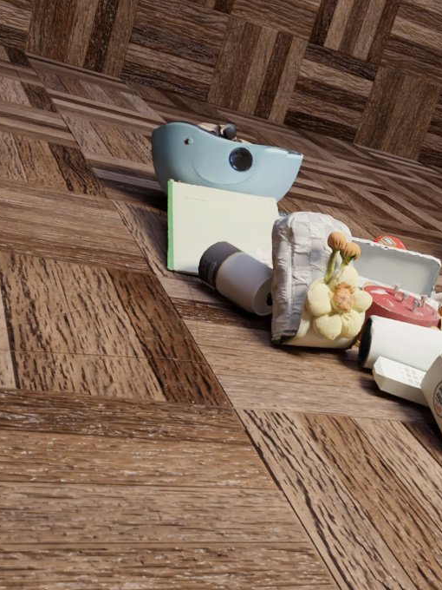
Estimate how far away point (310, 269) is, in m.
0.923
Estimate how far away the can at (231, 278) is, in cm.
104.5
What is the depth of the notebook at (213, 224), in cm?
120.7
